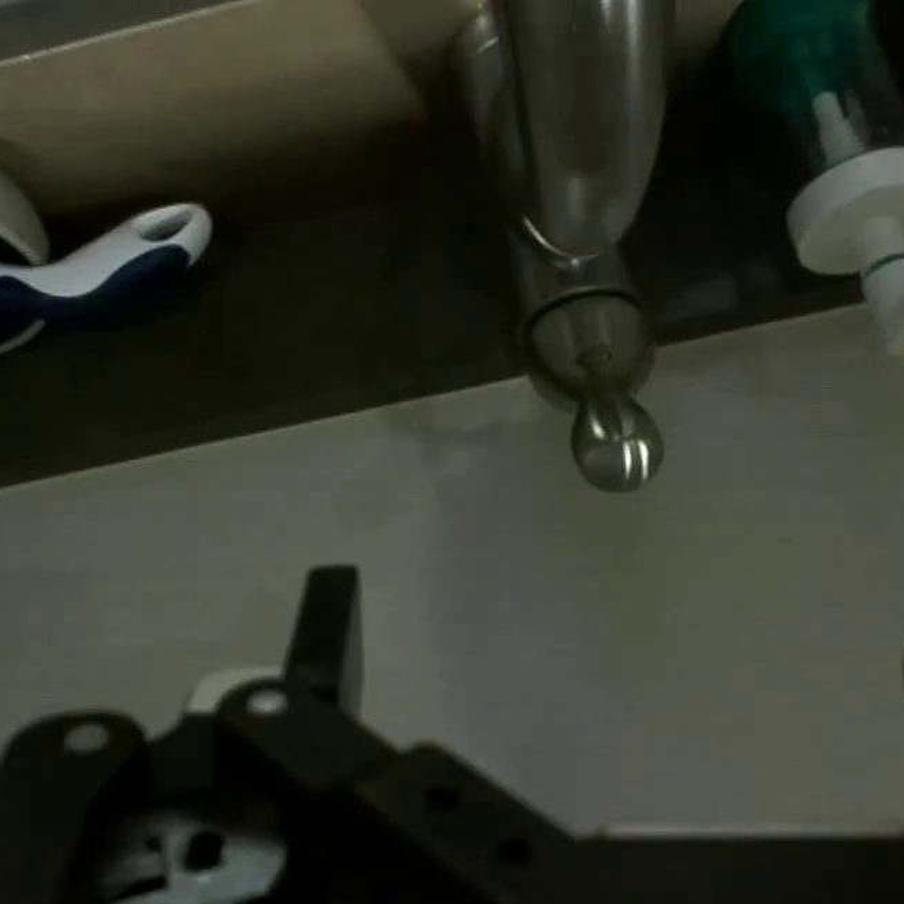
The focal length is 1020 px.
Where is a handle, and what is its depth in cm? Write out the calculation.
Pixel: (137, 259)
Endpoints: (86, 245), (107, 313)
Apparent span = √((107 − 86)² + (313 − 245)²) = 71 px
Physical span ≈ 3.0 cm
Depth = focal length × physical span / apparent span = 1020 × 3.0 / 71 = 43.1 cm
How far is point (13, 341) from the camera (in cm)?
50.3
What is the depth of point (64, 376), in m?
0.511
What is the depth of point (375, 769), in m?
0.096
